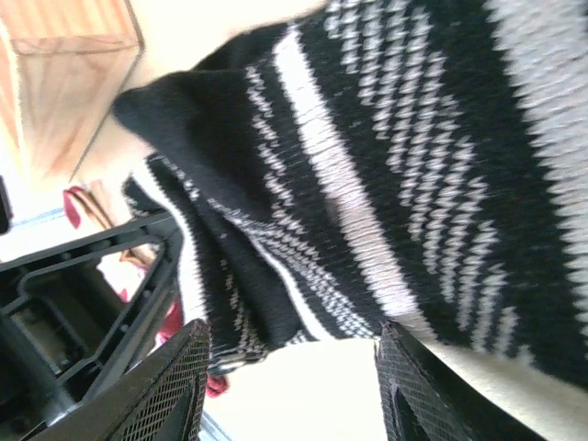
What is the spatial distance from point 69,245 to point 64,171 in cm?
30.6

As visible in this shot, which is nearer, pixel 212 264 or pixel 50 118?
pixel 212 264

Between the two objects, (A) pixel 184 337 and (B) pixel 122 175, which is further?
(B) pixel 122 175

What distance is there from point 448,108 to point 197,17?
0.316 ft

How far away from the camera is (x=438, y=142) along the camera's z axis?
0.235ft

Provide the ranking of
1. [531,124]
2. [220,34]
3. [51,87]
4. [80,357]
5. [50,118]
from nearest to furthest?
[531,124], [220,34], [80,357], [51,87], [50,118]

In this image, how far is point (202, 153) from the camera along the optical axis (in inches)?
3.86

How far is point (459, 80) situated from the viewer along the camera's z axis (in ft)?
0.215

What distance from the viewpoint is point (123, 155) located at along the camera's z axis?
252 millimetres

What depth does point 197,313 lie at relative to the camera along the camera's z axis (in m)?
0.123

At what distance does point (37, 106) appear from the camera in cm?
18.4

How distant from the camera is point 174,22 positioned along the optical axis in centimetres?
13.6

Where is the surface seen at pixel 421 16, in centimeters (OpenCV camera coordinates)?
(2.4, -3.7, 6.6)

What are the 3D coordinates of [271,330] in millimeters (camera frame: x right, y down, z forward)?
(-7, 40, 128)

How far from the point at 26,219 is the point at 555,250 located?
0.798 m

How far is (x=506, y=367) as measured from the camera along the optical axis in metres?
0.080

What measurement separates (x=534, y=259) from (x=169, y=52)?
0.478ft

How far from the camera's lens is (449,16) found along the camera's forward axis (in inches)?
2.48

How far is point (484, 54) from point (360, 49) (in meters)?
0.023

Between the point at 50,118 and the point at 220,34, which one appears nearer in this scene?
the point at 220,34

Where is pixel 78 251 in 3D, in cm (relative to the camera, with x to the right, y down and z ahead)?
(-8.5, 1.3, 14.3)

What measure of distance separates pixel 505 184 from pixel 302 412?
158 millimetres

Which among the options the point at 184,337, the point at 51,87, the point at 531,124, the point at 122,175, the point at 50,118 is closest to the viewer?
the point at 531,124
